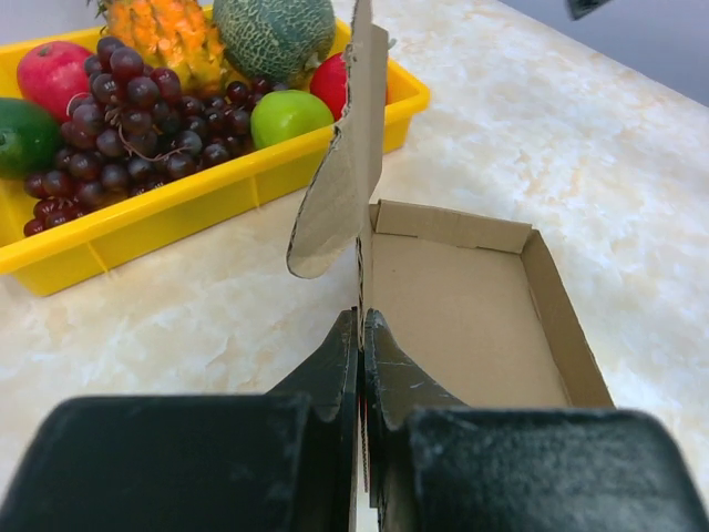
If this photo were flipped top to bottom, which half would the part of the yellow tray @ 60,257 appear in, right or left?
[A] left
[B] right

[A]

If I crop a thin strip at a time from the right side, which of the red apple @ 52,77 or the green fruit @ 286,115 stays in the picture longer?
[A] the red apple
[B] the green fruit

[A]

Would a hand coming straight in from the right edge of the frame pass the green fruit @ 286,115's horizontal position before reaching the red apple's?
[A] no
[B] yes

[B]

If the gripper is at the image centre, which way, right or left, must it move in the image to reach the yellow tray @ 60,257?
[A] right
[B] left

[B]

